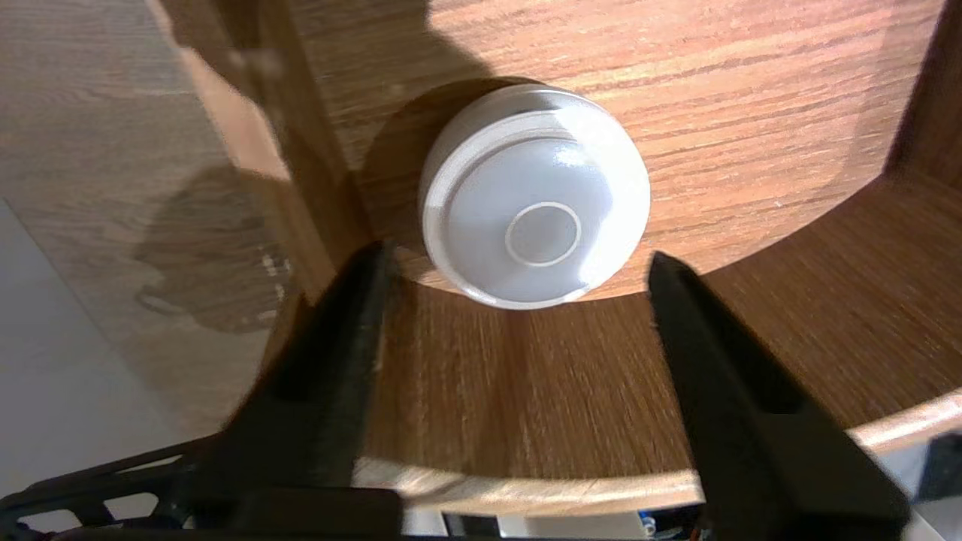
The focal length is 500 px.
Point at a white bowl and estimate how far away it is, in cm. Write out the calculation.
Location: (536, 192)
Edges: (450, 279), (613, 117)
Span in pixels = √((613 − 450)² + (279 − 117)²) = 230 px
Actual span ≈ 7.6 cm
Depth = focal length × actual span / span in pixels = 500 × 7.6 / 230 = 16.5 cm
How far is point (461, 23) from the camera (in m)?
0.179
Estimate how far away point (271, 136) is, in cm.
13.5
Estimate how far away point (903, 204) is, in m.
0.223
